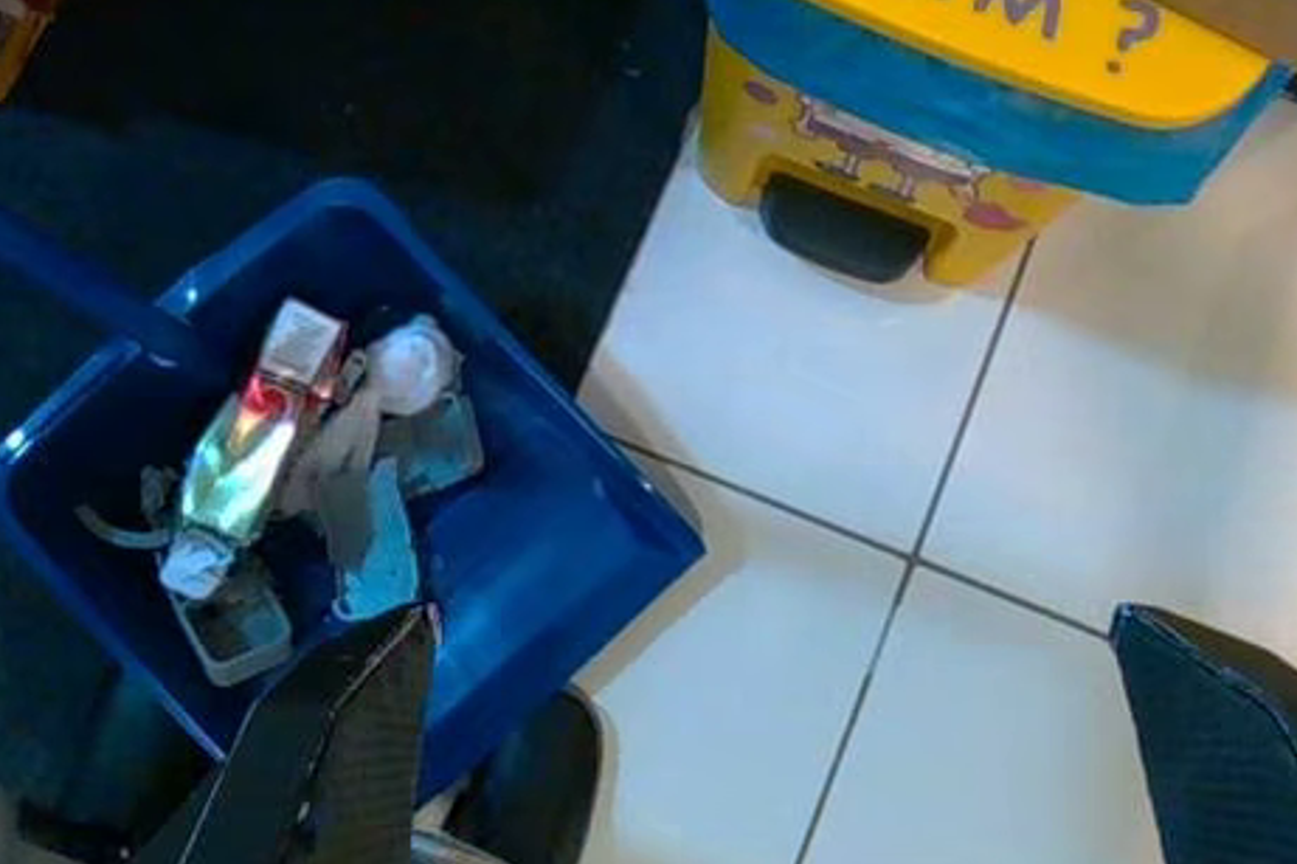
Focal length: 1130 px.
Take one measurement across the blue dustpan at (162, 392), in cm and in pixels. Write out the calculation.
Actual size ≈ 24.6 cm
Endpoints: (7, 536), (379, 192)
Apparent size = √((379 - 7)² + (536 - 192)²) = 507 px
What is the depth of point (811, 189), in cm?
63.2
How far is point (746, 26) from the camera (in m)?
0.459
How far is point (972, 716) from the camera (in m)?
0.688
